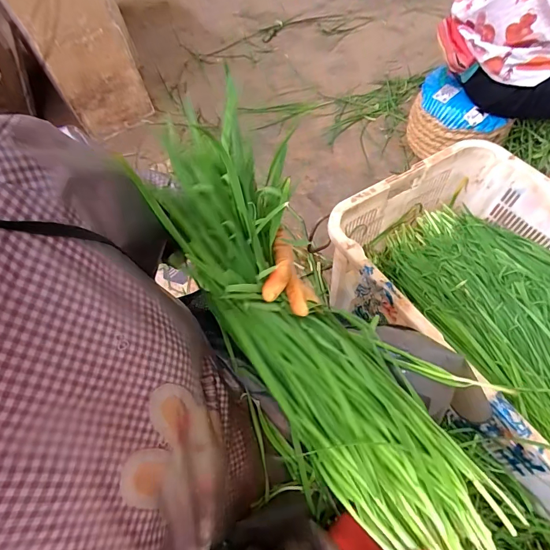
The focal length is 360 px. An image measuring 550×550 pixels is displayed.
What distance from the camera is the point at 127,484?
23.7 centimetres

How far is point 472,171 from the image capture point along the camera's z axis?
2.807 ft

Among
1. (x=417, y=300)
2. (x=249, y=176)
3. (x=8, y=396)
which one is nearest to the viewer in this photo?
(x=8, y=396)

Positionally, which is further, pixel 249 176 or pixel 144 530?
pixel 249 176

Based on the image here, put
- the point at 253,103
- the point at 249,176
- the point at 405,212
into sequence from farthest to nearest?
the point at 253,103, the point at 405,212, the point at 249,176

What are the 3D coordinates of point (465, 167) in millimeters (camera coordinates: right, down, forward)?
(453, -255, 854)

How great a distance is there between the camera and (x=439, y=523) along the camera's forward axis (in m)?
0.34

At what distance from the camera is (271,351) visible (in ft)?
1.18

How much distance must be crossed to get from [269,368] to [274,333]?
36 mm

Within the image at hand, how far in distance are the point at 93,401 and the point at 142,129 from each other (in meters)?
1.45

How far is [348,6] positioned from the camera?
5.389 ft

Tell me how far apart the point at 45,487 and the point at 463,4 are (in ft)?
4.07

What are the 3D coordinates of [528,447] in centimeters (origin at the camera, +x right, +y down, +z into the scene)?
(34.5, 23.4, 49.1)

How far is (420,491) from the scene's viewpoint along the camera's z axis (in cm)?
34.1

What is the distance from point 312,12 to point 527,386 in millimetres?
1868

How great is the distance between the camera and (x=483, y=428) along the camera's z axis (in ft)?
1.98

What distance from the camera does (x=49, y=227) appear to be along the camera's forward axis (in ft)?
0.74

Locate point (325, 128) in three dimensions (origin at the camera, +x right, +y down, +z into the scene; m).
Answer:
(0.191, -0.555, 1.364)

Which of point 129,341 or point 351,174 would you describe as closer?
point 129,341

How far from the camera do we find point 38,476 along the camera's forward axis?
0.19 m

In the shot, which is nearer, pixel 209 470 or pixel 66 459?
pixel 66 459

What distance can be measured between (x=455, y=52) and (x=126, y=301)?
1.08 metres

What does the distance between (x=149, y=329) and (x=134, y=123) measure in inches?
55.12
